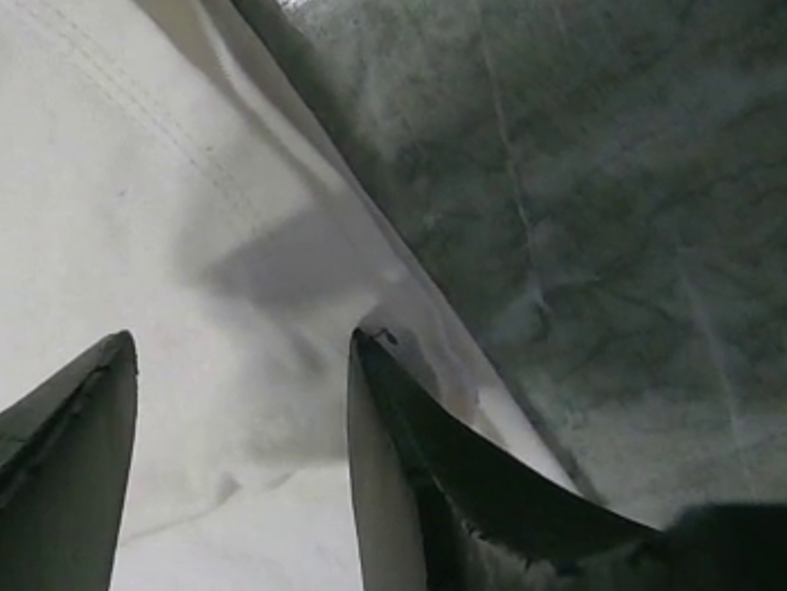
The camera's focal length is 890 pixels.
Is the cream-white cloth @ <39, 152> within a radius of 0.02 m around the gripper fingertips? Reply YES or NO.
NO

